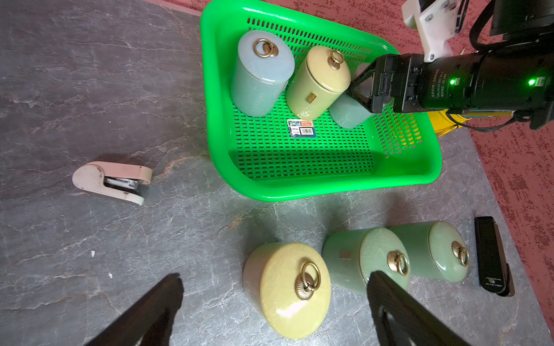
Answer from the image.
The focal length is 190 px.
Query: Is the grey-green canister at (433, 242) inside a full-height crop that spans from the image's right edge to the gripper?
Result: yes
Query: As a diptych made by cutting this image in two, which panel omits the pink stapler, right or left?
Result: right
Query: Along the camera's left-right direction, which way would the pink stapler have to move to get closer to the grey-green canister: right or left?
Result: right
